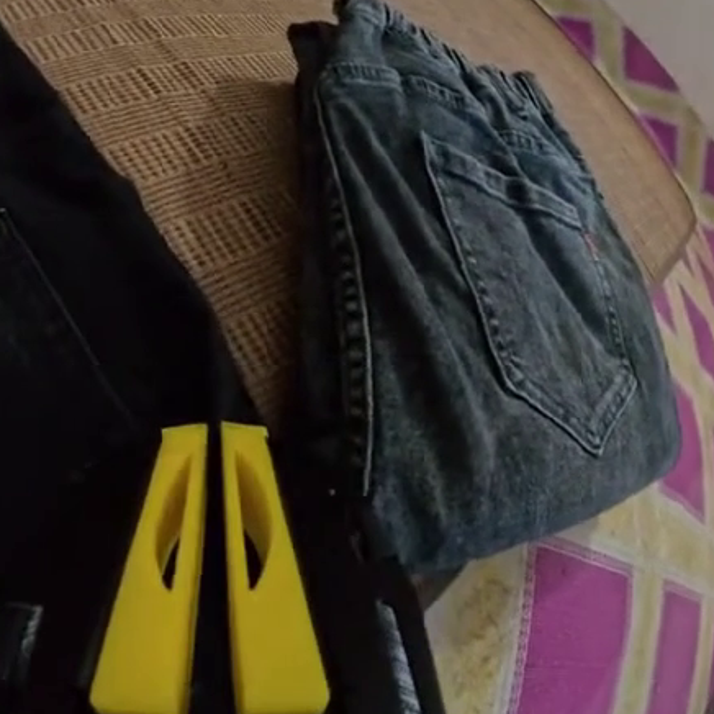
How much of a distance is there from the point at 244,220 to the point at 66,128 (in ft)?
0.38

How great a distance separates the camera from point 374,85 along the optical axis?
0.26m

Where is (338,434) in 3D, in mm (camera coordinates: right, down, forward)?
(-8, 33, 199)

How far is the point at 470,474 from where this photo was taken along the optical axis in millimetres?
204

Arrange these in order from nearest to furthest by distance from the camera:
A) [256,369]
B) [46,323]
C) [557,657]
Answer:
[46,323] < [256,369] < [557,657]

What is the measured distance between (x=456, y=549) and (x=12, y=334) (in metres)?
0.22

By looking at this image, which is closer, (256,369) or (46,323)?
(46,323)

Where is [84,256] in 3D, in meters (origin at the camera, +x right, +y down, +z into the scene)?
(-0.124, -0.052, 0.191)

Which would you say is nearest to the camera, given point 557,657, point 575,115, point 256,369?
point 256,369

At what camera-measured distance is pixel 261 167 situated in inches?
11.45

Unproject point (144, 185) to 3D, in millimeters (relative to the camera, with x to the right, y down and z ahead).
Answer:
(-114, -102, 240)

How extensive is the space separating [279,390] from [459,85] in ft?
0.80

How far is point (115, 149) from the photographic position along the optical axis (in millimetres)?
238

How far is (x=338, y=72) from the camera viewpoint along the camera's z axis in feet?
0.84

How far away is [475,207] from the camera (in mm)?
273

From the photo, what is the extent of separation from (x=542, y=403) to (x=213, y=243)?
0.20 metres

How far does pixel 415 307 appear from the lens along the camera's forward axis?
0.716ft

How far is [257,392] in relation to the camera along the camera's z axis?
9.10 inches

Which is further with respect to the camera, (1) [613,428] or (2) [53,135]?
(1) [613,428]

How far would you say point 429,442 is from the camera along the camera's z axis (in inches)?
7.98

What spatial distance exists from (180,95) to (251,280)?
154 mm

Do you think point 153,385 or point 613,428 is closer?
point 153,385

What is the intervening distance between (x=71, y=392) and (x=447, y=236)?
0.20 meters
